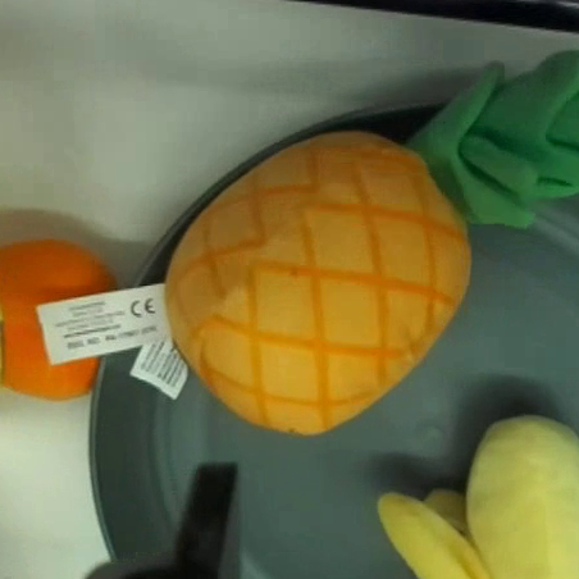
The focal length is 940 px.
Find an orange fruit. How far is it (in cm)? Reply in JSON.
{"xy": [46, 270], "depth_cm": 31.6}
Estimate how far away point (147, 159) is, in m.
0.343
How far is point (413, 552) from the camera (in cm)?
33.3
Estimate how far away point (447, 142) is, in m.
0.285
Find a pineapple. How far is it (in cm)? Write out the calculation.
Position in the image: (319, 267)
Opposite edges: (204, 381), (576, 51)
Span in the image = √((576 - 204)² + (381 - 51)²) = 497 px
Real span ≈ 14.2 cm
Distance from the camera = focal length · real span / span in the image = 940 · 14.2 / 497 = 26.9 cm
